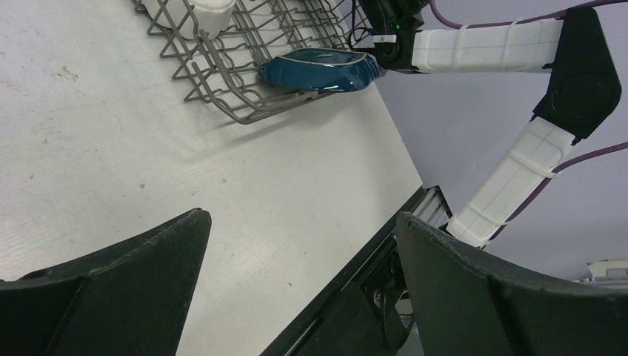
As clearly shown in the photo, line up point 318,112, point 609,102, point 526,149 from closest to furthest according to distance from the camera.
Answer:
point 609,102 < point 526,149 < point 318,112

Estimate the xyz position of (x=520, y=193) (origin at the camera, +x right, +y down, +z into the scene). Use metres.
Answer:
(0.264, 0.014, 0.401)

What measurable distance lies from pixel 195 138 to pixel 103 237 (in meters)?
0.147

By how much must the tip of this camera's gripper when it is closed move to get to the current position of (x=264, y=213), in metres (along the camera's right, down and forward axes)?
(-0.057, 0.025, 0.270)

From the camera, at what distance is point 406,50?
0.482 m

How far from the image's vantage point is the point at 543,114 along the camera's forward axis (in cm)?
36.6

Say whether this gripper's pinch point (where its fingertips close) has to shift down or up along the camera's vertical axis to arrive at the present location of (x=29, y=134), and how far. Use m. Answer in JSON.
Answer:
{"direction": "up", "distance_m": 0.058}

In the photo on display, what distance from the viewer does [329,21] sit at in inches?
25.92

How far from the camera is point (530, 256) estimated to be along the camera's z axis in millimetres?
724

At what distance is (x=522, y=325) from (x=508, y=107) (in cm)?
71.0

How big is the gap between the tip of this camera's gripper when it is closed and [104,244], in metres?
0.233

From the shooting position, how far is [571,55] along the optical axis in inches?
13.36

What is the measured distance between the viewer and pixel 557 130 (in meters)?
0.362

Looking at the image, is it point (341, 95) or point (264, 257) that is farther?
point (341, 95)

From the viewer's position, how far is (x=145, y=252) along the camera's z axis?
94mm

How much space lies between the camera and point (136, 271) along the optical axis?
0.293ft

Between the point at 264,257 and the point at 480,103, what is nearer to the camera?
the point at 264,257

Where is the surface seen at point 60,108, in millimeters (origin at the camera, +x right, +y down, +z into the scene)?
(-234, -68, 293)

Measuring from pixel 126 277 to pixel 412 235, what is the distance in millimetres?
97

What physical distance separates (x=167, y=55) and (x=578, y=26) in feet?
1.503

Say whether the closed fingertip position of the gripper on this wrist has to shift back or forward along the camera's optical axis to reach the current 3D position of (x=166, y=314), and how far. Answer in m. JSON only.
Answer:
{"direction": "back", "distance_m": 0.042}

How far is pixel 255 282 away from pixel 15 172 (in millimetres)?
248

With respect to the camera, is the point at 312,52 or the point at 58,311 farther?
the point at 312,52

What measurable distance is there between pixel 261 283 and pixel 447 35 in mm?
414

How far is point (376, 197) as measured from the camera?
60.8 cm

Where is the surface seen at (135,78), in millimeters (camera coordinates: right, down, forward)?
(-196, -115, 351)

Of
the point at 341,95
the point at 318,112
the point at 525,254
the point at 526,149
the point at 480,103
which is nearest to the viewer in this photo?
the point at 526,149
